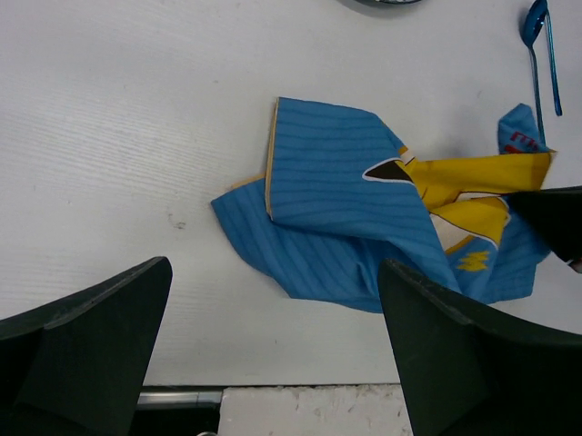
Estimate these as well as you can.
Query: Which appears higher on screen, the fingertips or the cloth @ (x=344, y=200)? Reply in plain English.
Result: The cloth @ (x=344, y=200) is higher in the photo.
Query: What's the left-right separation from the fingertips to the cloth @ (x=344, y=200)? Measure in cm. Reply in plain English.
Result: The left-right offset of the cloth @ (x=344, y=200) with respect to the end effector is 5.6 cm right.
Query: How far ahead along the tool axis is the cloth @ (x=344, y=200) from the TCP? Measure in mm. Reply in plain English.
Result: To be level with the cloth @ (x=344, y=200), the gripper must still advance 140 mm.
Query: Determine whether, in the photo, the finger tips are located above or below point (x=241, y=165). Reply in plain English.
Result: In the photo, the finger tips are below point (x=241, y=165).
